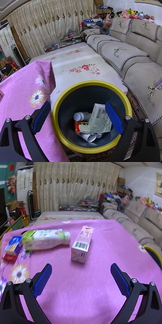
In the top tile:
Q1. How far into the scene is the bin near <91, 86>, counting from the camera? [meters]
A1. The camera is 0.27 m from the bin near <91, 86>.

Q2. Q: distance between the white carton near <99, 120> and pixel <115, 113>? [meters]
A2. Around 0.19 m.

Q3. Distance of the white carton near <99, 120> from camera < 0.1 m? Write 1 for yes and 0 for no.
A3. 0

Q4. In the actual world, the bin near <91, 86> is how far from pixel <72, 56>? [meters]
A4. ~1.33 m

